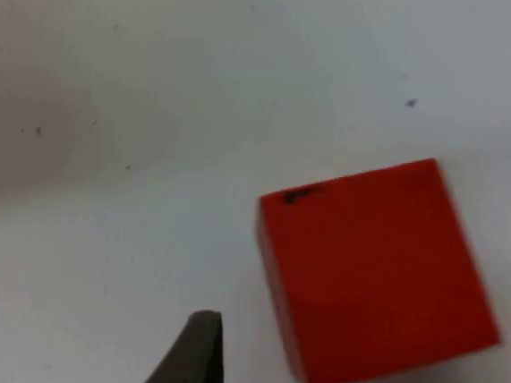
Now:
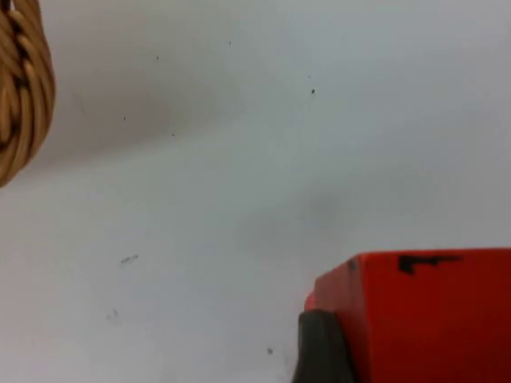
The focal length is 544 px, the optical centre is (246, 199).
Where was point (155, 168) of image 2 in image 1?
[82, 229]
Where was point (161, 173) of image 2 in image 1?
[93, 239]
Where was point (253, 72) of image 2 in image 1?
[307, 55]
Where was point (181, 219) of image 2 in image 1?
[118, 343]
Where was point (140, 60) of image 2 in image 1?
[87, 17]
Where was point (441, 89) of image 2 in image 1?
out of view
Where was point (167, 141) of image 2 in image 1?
[116, 177]
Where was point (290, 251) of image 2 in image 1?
out of view
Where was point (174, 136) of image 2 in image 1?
[131, 167]
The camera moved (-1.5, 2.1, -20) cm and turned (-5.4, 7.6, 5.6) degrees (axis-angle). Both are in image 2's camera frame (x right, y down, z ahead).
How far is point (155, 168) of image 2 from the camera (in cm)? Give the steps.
Match in image 1: (82, 229)
Lens distortion: small
Corrected for the turn = (82, 229) rotated by (5.4, -7.6, -5.6) degrees = (1, 198)
Parallax in x = 1 - 155 = -154 px
Pixels from centre = 1 - 246 = -245 px
Depth = (focal length * move right - pixels from centre * move ahead) / parallax = (544 * (-1.5) - (-245) * (-20)) / (-154) = (-816 - 4900) / (-154) = -5716 / (-154) = 37.1 cm
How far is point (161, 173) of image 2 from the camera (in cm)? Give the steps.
Match in image 1: (93, 239)
Lens distortion: small
Corrected for the turn = (93, 239) rotated by (5.4, -7.6, -5.6) degrees = (15, 207)
Parallax in x = 15 - 161 = -146 px
Pixels from centre = 15 - 246 = -231 px
Depth = (focal length * move right - pixels from centre * move ahead) / parallax = (544 * (-1.5) - (-231) * (-20)) / (-146) = (-816 - 4620) / (-146) = -5436 / (-146) = 37.2 cm
